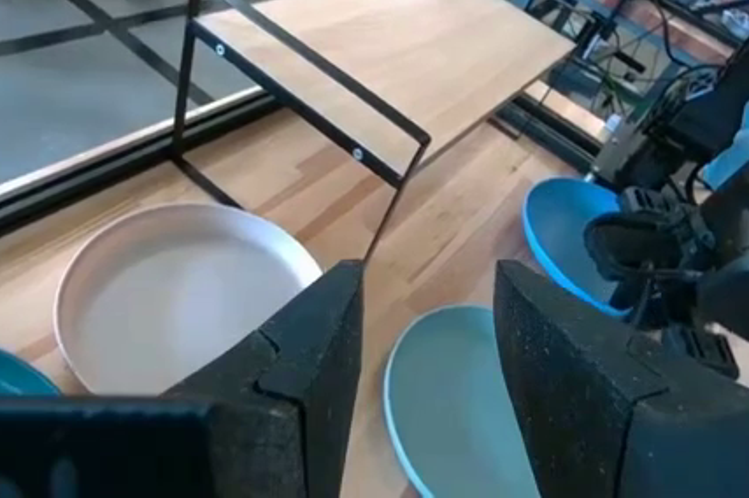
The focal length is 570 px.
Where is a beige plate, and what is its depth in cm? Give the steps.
Location: (188, 272)
Endpoints: (68, 362), (260, 218)
Size in the image = √((260 − 68)² + (362 − 218)²) = 240 px
Actual size ≈ 17.5 cm
Depth = focal length × actual size / size in the image = 570 × 17.5 / 240 = 41.6 cm
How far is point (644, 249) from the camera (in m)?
0.440
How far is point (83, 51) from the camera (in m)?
1.984
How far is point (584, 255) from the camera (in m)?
0.620
